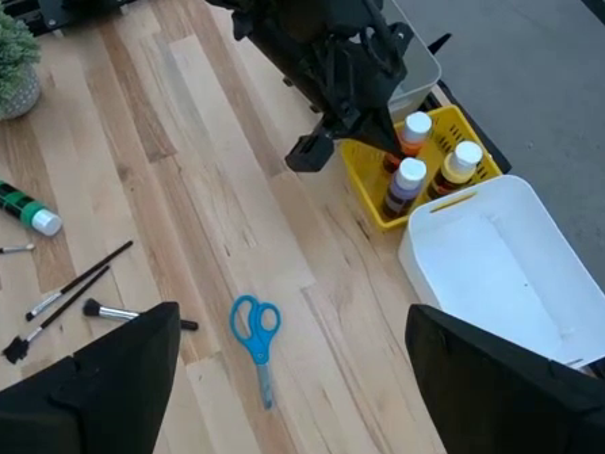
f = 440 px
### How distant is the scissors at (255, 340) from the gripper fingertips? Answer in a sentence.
The gap from the gripper tips to the scissors at (255, 340) is around 39.1 centimeters.

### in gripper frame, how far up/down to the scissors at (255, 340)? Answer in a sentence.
The gripper's vertical error to the scissors at (255, 340), expressed in its own frame, is 21.6 centimeters down.

